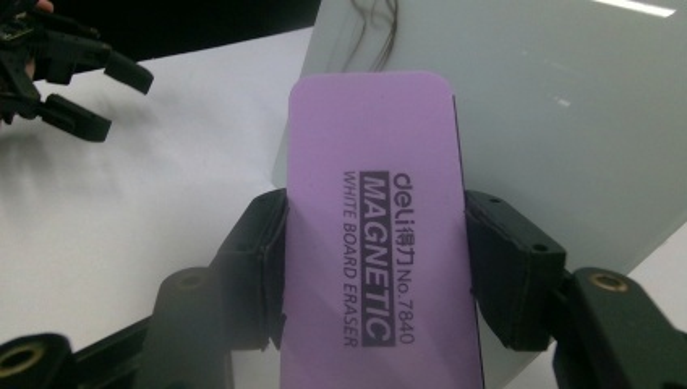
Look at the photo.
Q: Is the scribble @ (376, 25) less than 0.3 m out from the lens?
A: Yes
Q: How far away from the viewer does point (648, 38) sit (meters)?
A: 0.111
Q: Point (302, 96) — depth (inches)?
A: 3.6
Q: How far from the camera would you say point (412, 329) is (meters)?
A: 0.078
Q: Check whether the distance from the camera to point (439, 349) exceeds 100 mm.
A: No
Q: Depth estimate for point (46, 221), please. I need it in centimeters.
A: 26.2
